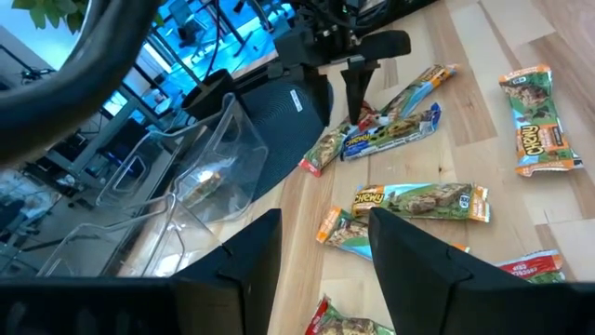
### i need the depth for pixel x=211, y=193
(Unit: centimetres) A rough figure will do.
about 39 cm

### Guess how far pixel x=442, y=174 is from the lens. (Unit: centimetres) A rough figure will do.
about 30 cm

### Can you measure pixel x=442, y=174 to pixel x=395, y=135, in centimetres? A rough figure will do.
about 8 cm

